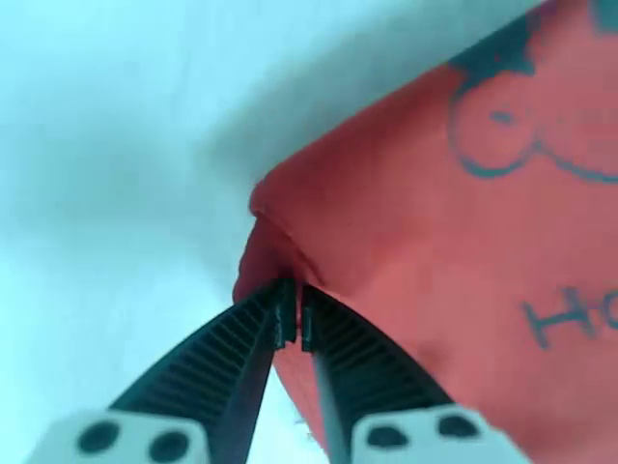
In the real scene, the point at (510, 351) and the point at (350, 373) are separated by ten centimetres, point to point.
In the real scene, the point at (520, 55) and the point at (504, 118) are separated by two centimetres, point to point.
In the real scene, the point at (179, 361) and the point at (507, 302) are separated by eleven centimetres, point to point.
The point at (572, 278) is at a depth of fifteen centimetres.
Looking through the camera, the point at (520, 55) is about thirteen centimetres away.
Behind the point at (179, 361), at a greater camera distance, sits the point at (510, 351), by seven centimetres.
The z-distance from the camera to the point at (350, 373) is nine centimetres.
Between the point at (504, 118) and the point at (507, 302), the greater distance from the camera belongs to the point at (507, 302).
